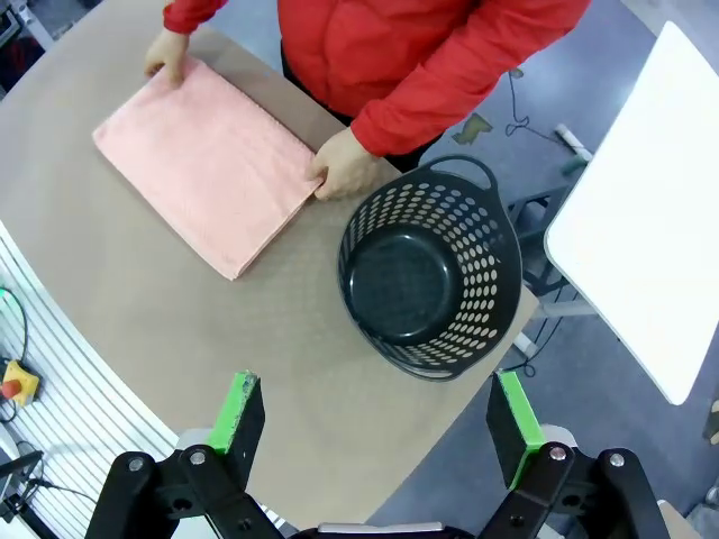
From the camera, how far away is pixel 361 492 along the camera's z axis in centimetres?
63.6

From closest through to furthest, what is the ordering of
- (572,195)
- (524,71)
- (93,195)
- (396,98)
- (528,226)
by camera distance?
(396,98) < (93,195) < (572,195) < (528,226) < (524,71)

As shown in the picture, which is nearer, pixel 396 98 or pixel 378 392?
pixel 396 98

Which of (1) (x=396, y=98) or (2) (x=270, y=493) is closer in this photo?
(1) (x=396, y=98)

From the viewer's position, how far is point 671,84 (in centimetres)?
88.3

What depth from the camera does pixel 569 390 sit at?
5.473ft

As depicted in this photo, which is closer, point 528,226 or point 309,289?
point 309,289

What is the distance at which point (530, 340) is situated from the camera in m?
1.671

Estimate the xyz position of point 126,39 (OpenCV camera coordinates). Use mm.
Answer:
(-511, -517, 675)

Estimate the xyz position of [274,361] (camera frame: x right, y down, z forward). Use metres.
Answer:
(-0.140, 0.138, 0.645)

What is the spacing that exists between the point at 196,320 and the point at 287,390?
190mm

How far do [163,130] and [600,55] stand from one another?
2509 mm

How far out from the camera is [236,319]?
0.644 meters

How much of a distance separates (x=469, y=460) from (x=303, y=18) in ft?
5.548

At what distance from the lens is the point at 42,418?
2.262 feet

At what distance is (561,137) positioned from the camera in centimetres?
181.4

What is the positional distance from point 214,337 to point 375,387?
281 mm

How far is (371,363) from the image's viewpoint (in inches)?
26.23

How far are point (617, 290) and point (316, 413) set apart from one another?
0.675m

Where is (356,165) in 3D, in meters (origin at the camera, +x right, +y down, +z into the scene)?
(-0.006, -0.165, 0.589)

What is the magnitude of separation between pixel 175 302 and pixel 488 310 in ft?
1.632

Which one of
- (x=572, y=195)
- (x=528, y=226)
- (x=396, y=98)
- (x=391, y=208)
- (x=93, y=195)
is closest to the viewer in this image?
(x=396, y=98)

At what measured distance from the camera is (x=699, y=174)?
851 mm
